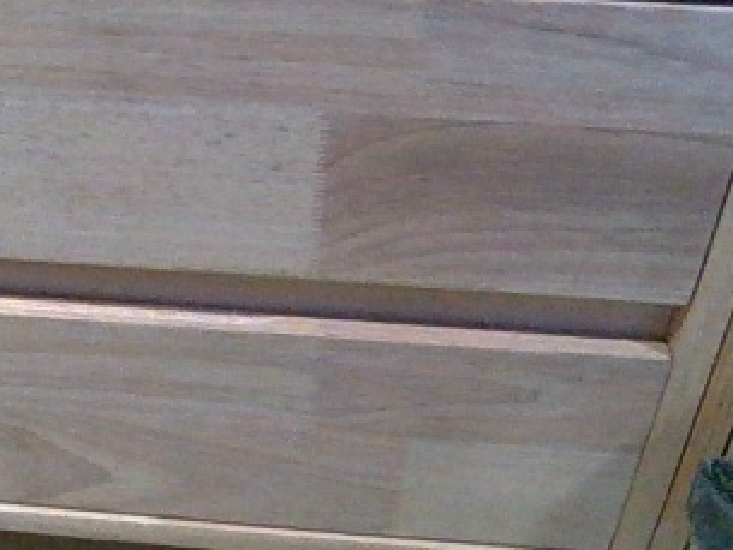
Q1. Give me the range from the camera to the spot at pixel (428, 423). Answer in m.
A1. The camera is separated from the spot at pixel (428, 423) by 0.480 m.

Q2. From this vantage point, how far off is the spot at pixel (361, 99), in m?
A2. From the viewpoint of this photo, the spot at pixel (361, 99) is 0.388 m away.

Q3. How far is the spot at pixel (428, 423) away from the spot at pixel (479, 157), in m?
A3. distance from the spot at pixel (428, 423) to the spot at pixel (479, 157) is roughly 0.144 m

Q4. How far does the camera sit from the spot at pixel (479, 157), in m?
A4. The image puts the spot at pixel (479, 157) at a depth of 0.404 m.

